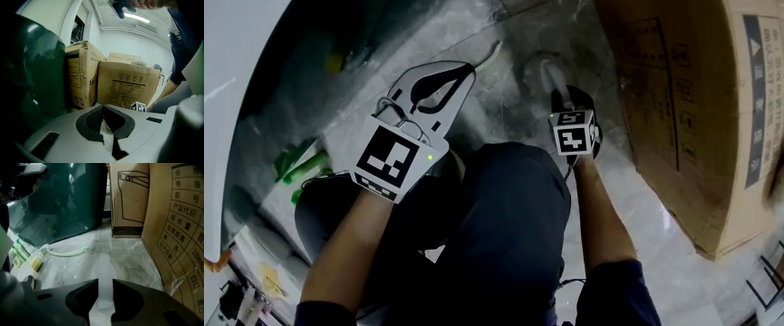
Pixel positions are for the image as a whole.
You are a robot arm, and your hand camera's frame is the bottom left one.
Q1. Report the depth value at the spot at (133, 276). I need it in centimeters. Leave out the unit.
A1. 13.2

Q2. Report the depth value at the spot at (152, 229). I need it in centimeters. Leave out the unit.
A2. 15.0

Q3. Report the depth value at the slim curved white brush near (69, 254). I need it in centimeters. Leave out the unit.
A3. 23.1

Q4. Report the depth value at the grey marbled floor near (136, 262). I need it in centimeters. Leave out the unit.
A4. 16.5

